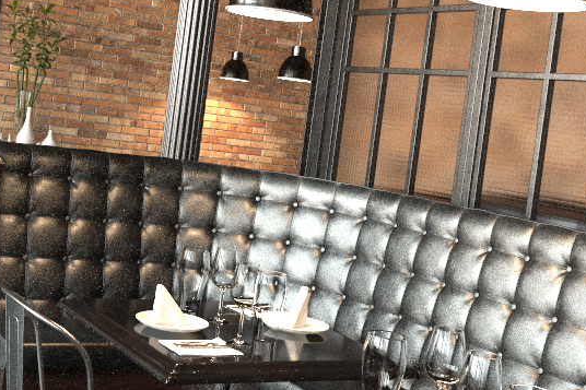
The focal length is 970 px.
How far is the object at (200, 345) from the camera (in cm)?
282.4
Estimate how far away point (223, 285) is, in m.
3.16
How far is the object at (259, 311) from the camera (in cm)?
345.7
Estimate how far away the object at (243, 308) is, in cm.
293.3
